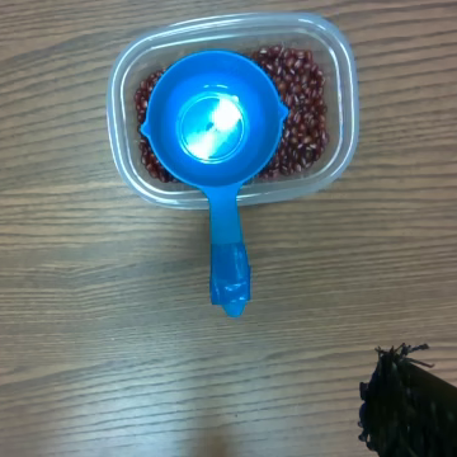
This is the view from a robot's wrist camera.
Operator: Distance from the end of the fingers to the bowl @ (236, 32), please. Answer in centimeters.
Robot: The distance from the fingertips to the bowl @ (236, 32) is 23.4 cm.
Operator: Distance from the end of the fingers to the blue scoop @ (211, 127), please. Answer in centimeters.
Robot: The distance from the fingertips to the blue scoop @ (211, 127) is 23.3 cm.
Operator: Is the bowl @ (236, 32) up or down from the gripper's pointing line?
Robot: In gripper coordinates, the vertical direction toward the bowl @ (236, 32) is up.
